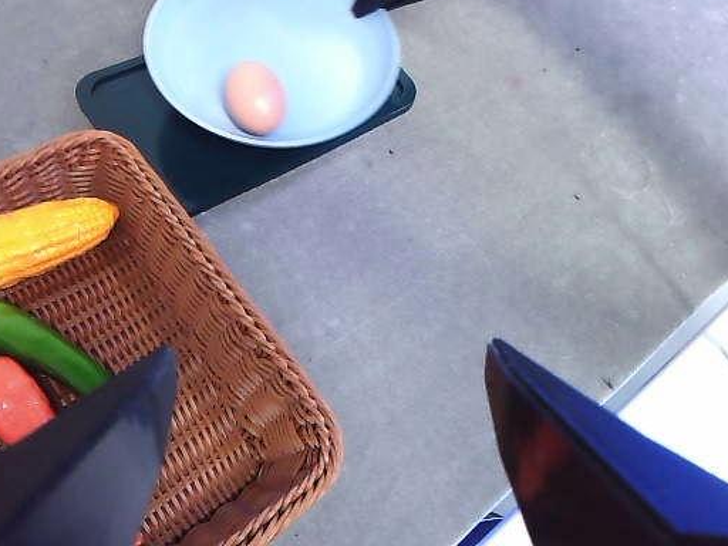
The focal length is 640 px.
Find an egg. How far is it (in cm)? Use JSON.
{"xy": [255, 94], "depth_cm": 53.7}
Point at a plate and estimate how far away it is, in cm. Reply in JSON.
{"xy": [273, 9], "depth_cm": 62.2}
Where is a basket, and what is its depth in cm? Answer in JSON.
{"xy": [255, 450], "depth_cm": 41.5}
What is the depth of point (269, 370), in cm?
39.6
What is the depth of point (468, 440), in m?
0.447
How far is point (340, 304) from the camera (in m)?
0.485
